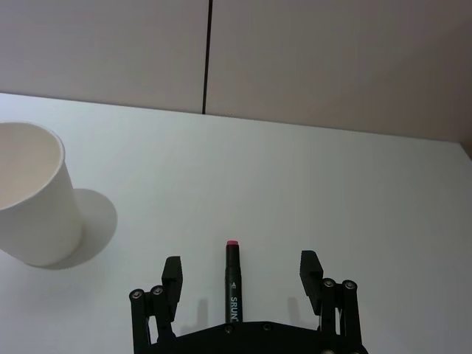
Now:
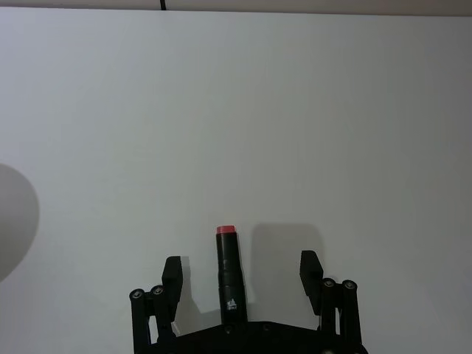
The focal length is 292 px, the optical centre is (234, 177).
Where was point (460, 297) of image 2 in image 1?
[390, 316]
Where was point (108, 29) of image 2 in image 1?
[169, 121]
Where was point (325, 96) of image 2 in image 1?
[304, 175]
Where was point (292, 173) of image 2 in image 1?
[278, 220]
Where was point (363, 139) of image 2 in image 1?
[328, 204]
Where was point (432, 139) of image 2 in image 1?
[375, 209]
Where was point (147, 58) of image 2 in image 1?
[191, 141]
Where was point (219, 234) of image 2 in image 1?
[228, 246]
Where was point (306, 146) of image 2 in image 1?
[289, 204]
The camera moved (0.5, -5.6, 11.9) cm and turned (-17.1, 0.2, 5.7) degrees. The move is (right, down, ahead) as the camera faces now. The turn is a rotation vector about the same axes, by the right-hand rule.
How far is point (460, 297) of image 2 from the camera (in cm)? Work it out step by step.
Same point in image 1: (390, 316)
Lens distortion: small
Without the rotation = (390, 316) rotated by (17.1, -0.2, -5.7) degrees = (384, 206)
Disparity in y = 206 - 297 = -91 px
Pixels from centre = 206 - 177 = 29 px
Depth = (focal length · move down - pixels from centre · move ahead) / disparity = (292 · (-5.6) - 29 · 11.9) / (-91) = (-1635.2 - 345.1) / (-91) = -1980.3 / (-91) = 21.8 cm
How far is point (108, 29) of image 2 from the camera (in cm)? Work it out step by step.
Same point in image 1: (169, 121)
Lens distortion: small
Without the rotation = (169, 121) rotated by (17.1, -0.2, -5.7) degrees = (150, 30)
Disparity in x = 150 - 108 = 42 px
Pixels from centre = 150 - 234 = -84 px
Depth = (focal length · move right - pixels from centre · move ahead) / disparity = (292 · 0.5 - (-84) · 11.9) / 42 = (146 - (-999.6)) / 42 = 1145.6 / 42 = 27.3 cm
